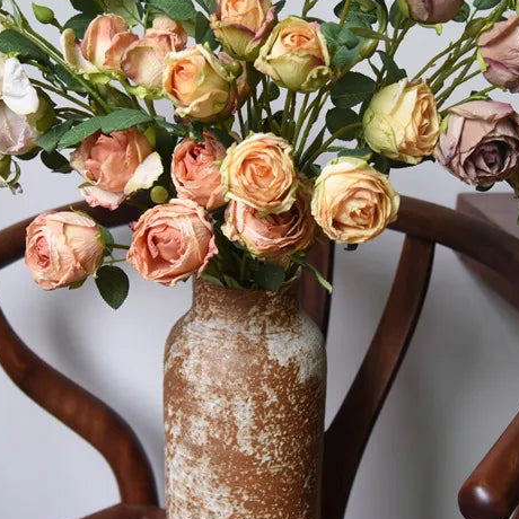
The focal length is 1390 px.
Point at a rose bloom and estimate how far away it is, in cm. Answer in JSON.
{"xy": [115, 166], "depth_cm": 112.3}
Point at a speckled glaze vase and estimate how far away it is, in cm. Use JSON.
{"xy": [242, 465], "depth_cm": 125.0}
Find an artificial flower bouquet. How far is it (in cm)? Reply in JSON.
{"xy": [255, 69], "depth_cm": 114.6}
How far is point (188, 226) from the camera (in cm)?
107.1
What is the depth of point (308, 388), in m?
1.262
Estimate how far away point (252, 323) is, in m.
1.244
